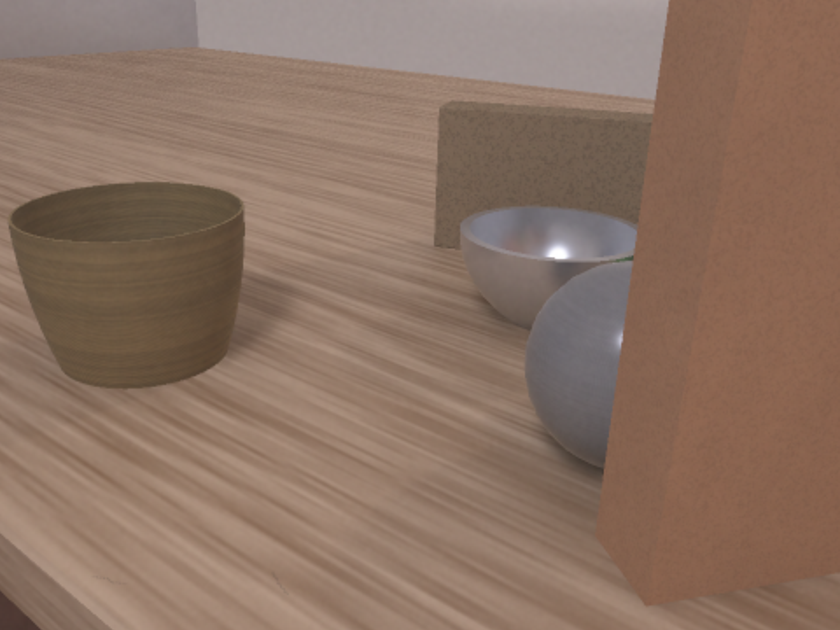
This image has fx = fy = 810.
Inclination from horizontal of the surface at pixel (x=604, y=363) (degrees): 64 deg
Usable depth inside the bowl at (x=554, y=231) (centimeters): 3.8 cm
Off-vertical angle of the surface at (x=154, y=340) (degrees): 12 deg
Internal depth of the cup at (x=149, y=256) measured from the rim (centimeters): 5.4 cm
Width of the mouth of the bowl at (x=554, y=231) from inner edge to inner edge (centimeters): 7.5 cm
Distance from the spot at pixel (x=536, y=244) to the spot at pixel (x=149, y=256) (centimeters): 19.6 cm
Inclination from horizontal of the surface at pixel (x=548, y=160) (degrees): 90 deg
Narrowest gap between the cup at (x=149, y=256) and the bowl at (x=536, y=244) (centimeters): 9.4 cm
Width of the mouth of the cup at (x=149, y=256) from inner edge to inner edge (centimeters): 8.4 cm
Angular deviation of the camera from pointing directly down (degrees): 67 deg
